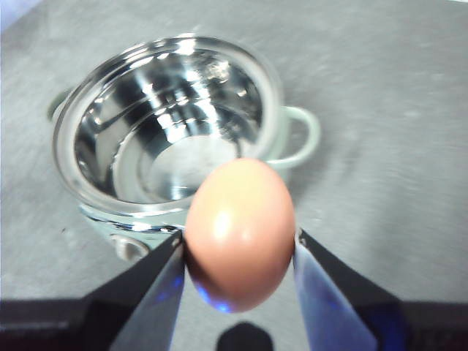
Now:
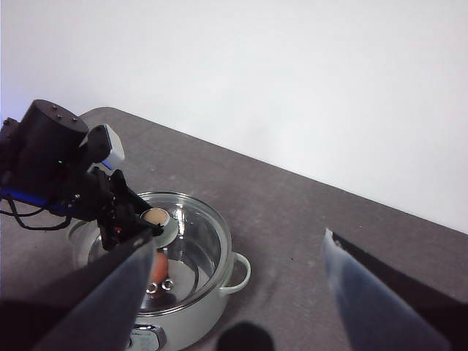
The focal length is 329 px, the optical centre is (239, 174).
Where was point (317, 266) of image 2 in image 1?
[422, 117]
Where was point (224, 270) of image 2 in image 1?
[272, 134]
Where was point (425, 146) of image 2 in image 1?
out of view
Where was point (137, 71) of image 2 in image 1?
out of view
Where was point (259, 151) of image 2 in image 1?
out of view
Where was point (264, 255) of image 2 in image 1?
[336, 113]
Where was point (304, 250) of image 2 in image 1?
[399, 97]
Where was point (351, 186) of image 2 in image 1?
out of view
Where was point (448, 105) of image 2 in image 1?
out of view
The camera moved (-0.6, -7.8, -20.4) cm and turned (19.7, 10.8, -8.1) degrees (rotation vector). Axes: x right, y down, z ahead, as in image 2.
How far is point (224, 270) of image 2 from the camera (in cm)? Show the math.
In image 1: (272, 134)
Lens distortion: small
Corrected for the turn = (272, 134) rotated by (-19.7, -10.8, 8.1) degrees = (207, 249)
Shift in y = 249 - 270 = -21 px
Pixels from centre = 249 - 174 = 75 px
Depth = (focal length · move down - pixels from centre · move ahead) / shift = (329 · (-7.8) - 75 · (-20.4)) / (-21) = (-2566.2 - (-1530)) / (-21) = -1036.2 / (-21) = 49.3 cm
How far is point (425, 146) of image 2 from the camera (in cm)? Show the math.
In image 1: out of view, so can't triangulate
Estimated depth ≈ 73.5 cm
